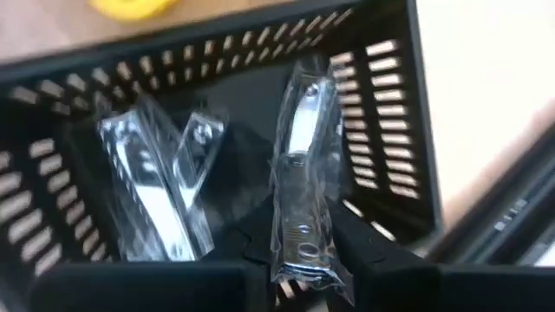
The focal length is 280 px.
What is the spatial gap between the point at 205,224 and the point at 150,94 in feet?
0.204

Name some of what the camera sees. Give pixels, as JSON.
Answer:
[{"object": "clear-wrapped nail clipper", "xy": [302, 173]}]

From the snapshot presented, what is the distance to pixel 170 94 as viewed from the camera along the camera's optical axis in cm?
12.4

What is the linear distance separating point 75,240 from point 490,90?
26.8 centimetres

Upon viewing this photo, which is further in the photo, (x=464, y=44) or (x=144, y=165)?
(x=464, y=44)

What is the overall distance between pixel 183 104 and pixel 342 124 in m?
0.083

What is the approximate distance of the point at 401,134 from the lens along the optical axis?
12.9cm

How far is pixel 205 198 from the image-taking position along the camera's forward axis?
138 mm

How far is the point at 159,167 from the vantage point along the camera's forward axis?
0.373ft

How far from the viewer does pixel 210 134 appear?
0.415 feet

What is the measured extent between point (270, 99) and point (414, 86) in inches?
2.58

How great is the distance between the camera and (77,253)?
0.105m

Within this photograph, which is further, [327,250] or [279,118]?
[279,118]

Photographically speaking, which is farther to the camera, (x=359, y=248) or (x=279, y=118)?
(x=279, y=118)

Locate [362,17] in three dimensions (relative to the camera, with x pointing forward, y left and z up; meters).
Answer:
(0.113, -0.035, 0.056)

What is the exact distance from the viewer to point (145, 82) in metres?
0.102

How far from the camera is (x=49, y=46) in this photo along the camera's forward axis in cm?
11.4

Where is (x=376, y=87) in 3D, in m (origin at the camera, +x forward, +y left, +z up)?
(0.130, -0.047, 0.033)
